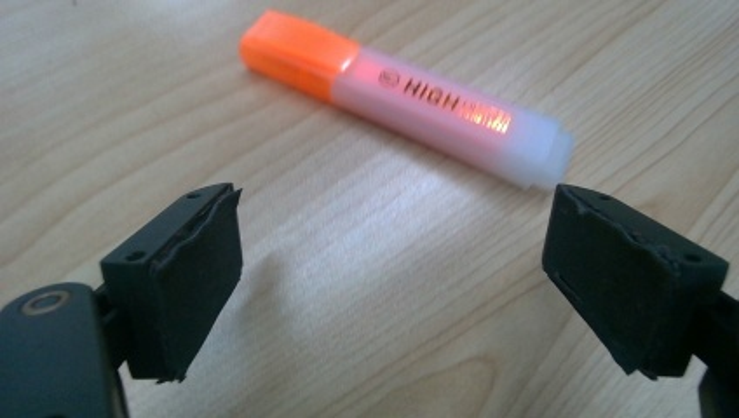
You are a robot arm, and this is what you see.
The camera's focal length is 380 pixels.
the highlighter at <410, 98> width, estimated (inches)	0.9
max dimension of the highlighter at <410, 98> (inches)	4.7
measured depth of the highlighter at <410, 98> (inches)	4.9
